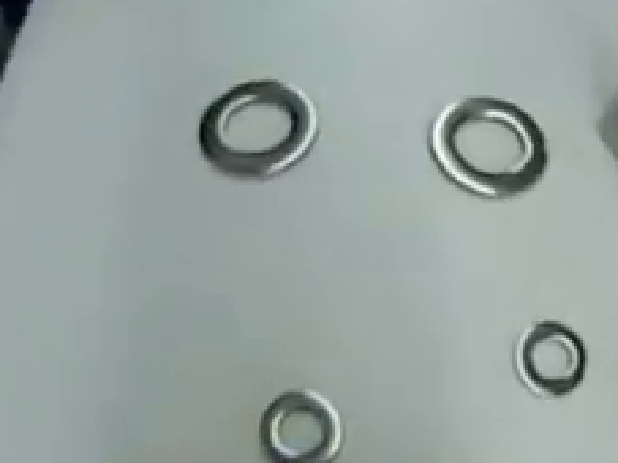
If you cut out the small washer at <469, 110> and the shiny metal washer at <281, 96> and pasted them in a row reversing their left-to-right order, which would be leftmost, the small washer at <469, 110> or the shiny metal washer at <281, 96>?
The small washer
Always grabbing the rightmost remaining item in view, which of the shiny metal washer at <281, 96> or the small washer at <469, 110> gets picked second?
The shiny metal washer
